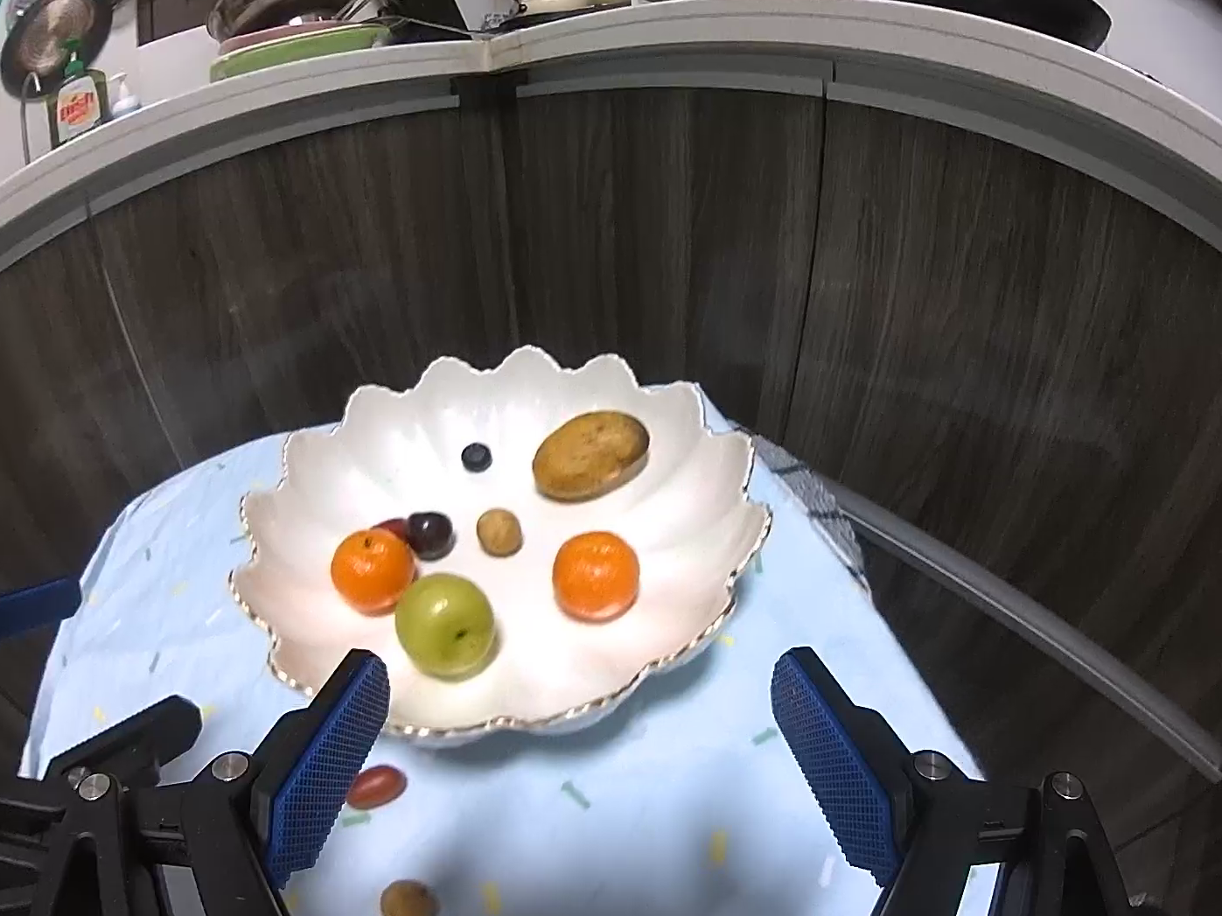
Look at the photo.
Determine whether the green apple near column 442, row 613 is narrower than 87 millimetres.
Yes.
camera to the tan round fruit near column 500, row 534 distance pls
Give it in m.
Roughly 0.305 metres.
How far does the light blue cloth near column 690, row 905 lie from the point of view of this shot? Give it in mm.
Roughly 170 millimetres.
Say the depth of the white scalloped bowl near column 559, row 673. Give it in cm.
Roughly 25.4 centimetres.
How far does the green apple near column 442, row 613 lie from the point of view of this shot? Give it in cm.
Roughly 23.4 centimetres.
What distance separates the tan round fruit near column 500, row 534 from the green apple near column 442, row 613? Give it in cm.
Roughly 7.9 centimetres.
